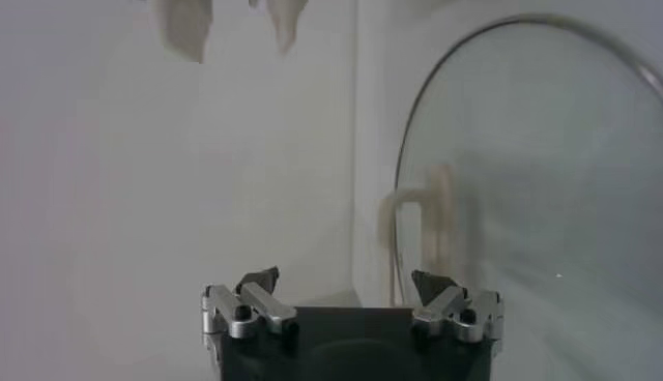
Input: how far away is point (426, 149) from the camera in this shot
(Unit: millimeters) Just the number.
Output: 302
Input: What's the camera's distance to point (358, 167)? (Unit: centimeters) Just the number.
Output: 52.1
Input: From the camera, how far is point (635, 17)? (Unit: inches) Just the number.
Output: 5.0
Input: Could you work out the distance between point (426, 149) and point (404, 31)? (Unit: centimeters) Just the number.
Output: 12.2
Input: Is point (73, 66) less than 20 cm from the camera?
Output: No
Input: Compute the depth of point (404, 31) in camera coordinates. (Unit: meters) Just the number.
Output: 0.329
